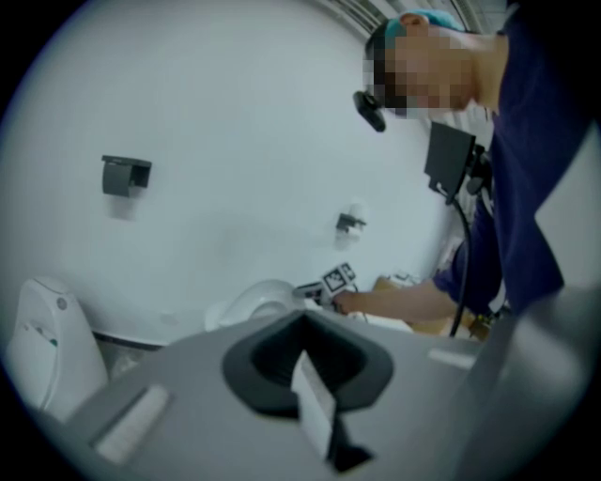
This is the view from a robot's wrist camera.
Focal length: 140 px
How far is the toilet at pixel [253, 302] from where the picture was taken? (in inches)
15.9 in.
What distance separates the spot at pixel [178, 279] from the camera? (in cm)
51.6 cm.
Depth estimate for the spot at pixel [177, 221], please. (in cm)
45.2 cm.
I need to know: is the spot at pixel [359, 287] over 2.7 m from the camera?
No.
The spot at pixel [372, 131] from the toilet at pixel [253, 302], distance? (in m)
1.151 m.
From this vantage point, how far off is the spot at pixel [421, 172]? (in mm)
1212 mm.
